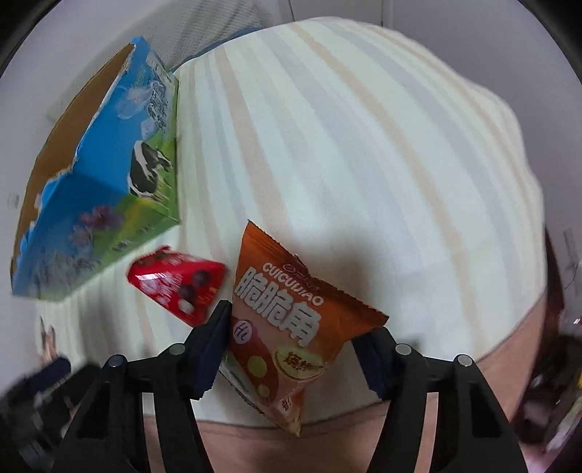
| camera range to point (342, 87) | 16.7 centimeters |
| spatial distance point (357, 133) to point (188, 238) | 15.9 centimeters |
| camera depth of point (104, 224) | 13.5 centimeters |
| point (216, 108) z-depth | 19.1 centimeters |
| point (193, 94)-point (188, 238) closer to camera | point (188, 238) |
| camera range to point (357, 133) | 15.5 centimeters |
